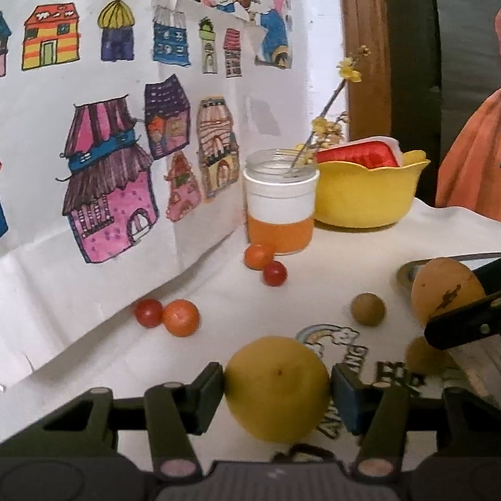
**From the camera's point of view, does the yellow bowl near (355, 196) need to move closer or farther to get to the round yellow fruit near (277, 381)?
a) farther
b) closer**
b) closer

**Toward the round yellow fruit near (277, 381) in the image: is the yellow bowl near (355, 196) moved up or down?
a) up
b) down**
b) down

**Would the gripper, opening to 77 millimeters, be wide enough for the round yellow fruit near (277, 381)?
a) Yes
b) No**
a) Yes

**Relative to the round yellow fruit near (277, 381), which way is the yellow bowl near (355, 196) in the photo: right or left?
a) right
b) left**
a) right

